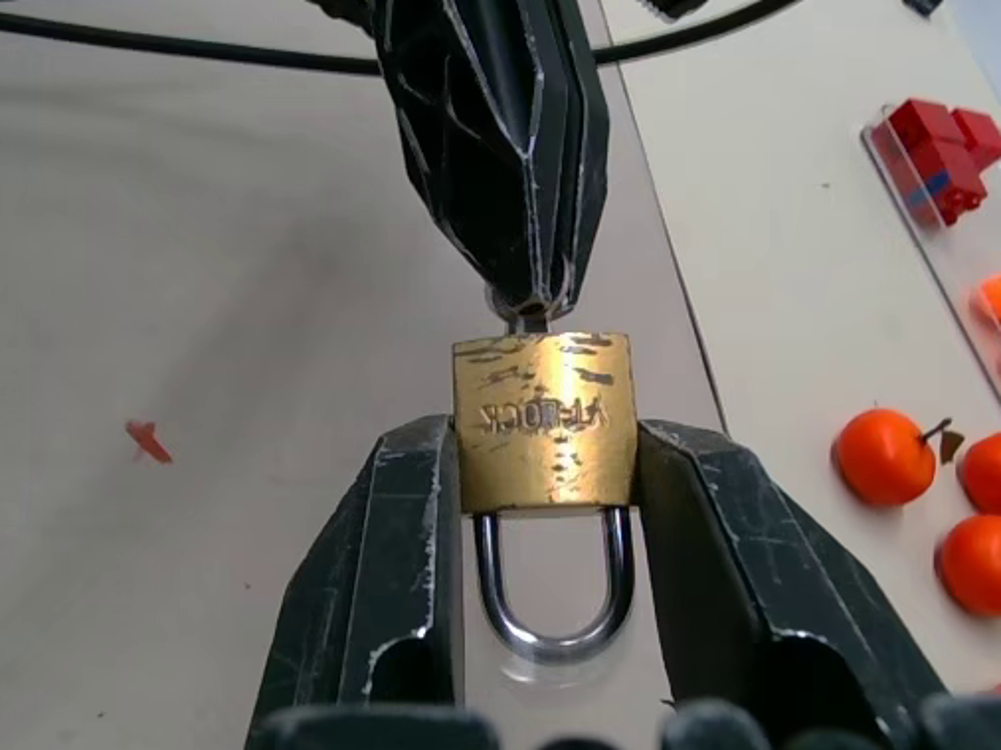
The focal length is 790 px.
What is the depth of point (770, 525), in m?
0.072
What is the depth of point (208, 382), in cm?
23.3
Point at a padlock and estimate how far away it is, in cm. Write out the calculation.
Location: (543, 400)
Edges: (545, 335), (545, 661)
Apparent size = 661 - 335 = 326 px
True size ≈ 4.4 cm
Distance = focal length · true size / apparent size = 790 · 4.4 / 326 = 10.7 cm
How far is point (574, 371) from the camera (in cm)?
10.8
